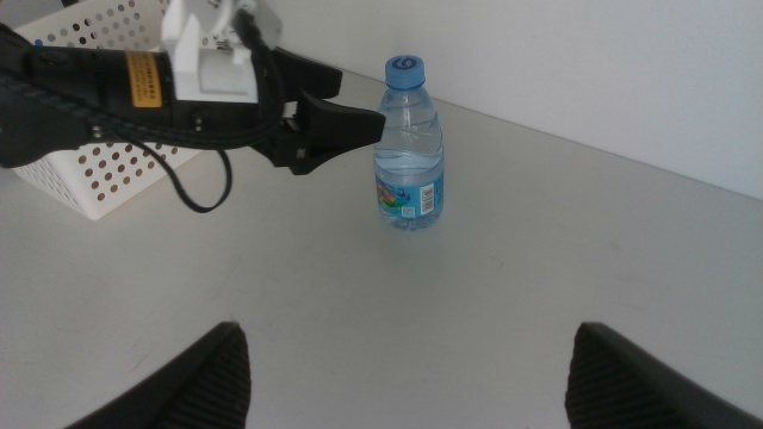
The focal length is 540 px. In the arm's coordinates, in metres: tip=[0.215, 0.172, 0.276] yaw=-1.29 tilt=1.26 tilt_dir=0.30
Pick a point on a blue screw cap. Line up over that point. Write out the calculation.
Blue screw cap: at (405, 74)
Going straight down, the gripper lands: below the image
Error right in the image ≈ 0.005 m
Error up in the image ≈ 0.328 m
Image right, in the arm's axes = (cos(yaw), sin(yaw)) = (cos(-1.29), sin(-1.29)) = (0.277, -0.961)
Image up, in the arm's axes = (-sin(yaw), cos(yaw)) = (0.961, 0.277)
Move = error right · image right + error up · image up = 0.005 · (0.277, -0.961) + 0.328 · (0.961, 0.277) = (0.317, 0.086) m
Goal = tip + move = (0.215, 0.172) + (0.317, 0.086) = (0.532, 0.258) m
Distance to move = √(0.317² + 0.086²) = 0.328 m
Lined up already (within 0.02 m)? 0.328 ≥ 0.02, so no
